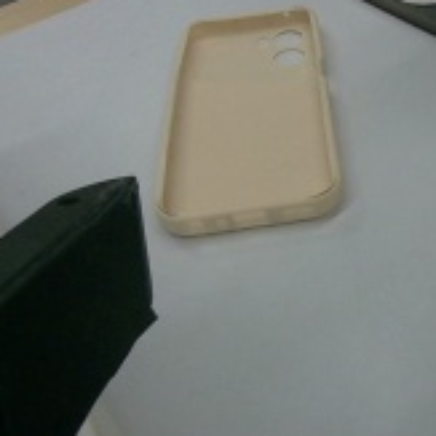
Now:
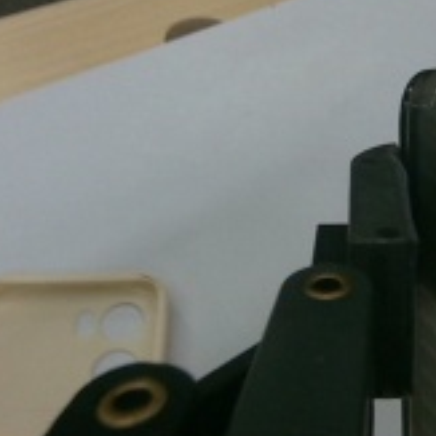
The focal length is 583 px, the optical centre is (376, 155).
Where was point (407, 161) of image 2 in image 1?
moved
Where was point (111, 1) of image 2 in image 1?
out of view
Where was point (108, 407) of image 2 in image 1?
on the gripper
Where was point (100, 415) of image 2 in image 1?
on the gripper
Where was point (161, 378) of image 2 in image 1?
on the gripper
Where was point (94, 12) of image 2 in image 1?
out of view
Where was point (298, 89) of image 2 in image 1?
out of view
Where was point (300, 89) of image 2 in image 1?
out of view
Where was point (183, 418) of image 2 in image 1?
on the gripper
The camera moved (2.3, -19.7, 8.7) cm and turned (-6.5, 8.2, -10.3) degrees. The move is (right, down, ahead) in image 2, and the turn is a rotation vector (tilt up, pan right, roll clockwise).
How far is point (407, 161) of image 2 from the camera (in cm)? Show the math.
In image 1: it moved, so can't triangulate
Estimated depth ~ 11.2 cm
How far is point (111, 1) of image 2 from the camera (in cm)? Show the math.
In image 1: out of view, so can't triangulate
Estimated depth ~ 41.9 cm
